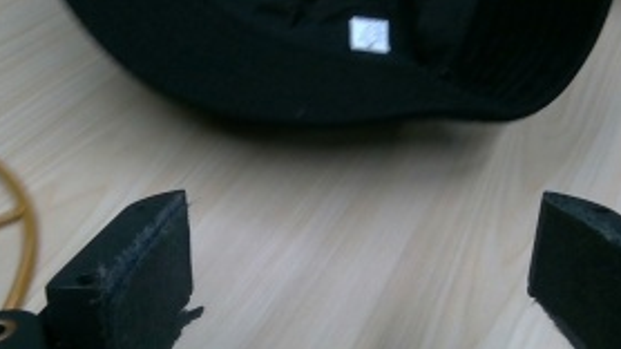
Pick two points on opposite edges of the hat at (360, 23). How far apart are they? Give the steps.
Physical span: about 21.7 cm
Edges: (83, 23), (602, 23)
Apparent span = 602 - 83 = 519 px
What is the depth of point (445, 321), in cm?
18.1
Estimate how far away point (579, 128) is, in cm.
24.8
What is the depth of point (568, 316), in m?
0.087
